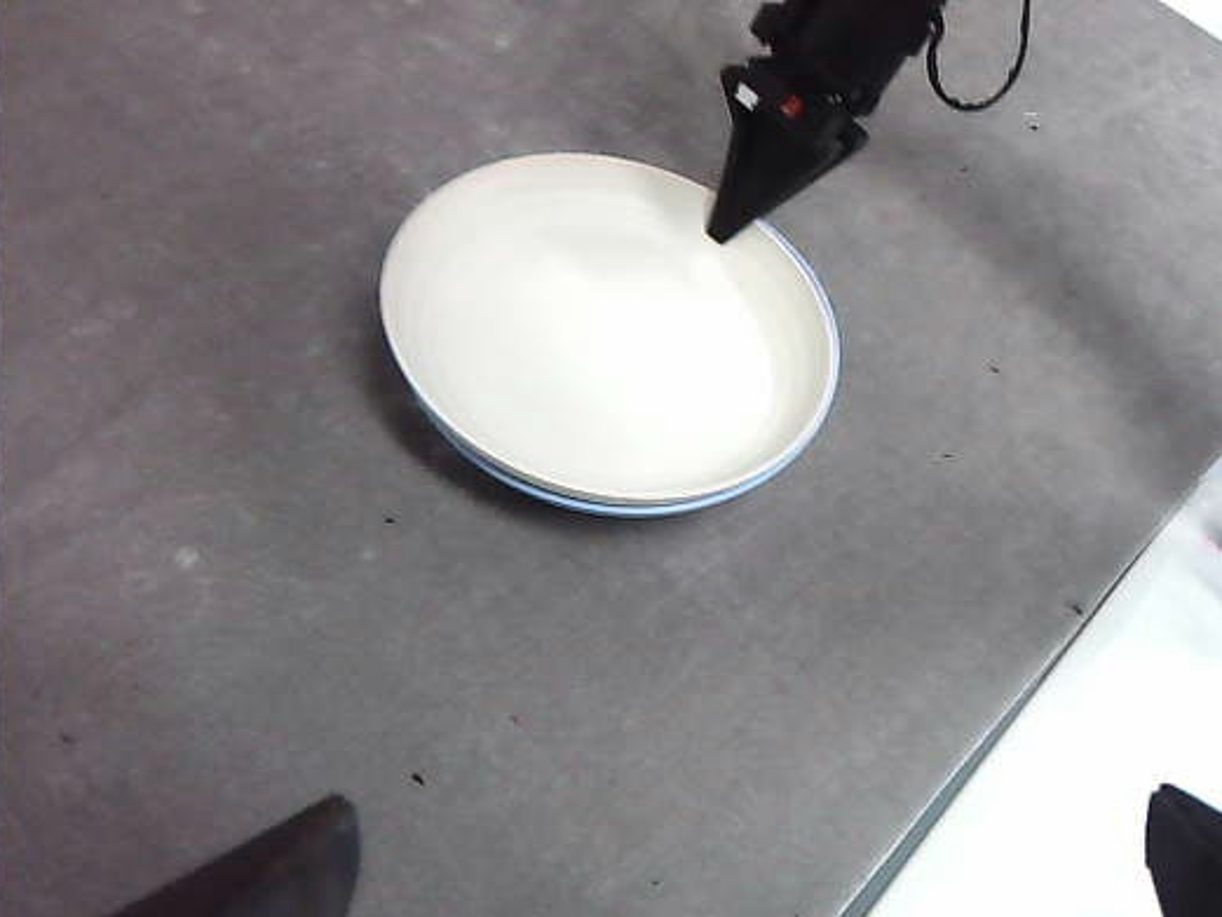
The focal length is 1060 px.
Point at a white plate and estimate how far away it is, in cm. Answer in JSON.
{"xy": [615, 357], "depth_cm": 53.3}
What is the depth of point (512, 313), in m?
0.527
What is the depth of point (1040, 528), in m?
0.559
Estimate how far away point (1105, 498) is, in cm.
58.4
